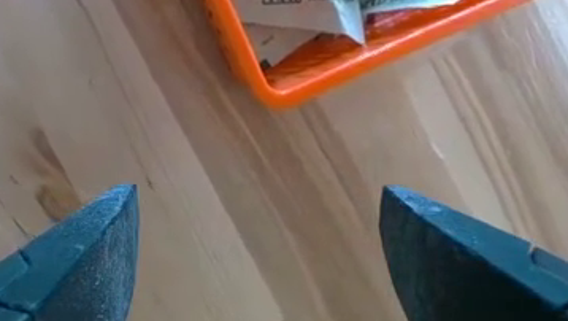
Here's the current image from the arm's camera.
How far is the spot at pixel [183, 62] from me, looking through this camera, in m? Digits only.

0.191

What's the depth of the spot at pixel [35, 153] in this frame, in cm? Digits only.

17.4

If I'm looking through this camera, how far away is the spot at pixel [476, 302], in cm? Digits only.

8.0

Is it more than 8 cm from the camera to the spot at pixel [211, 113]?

Yes.

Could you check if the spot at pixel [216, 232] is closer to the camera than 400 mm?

Yes.

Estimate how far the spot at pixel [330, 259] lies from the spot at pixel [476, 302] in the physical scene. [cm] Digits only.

12.8

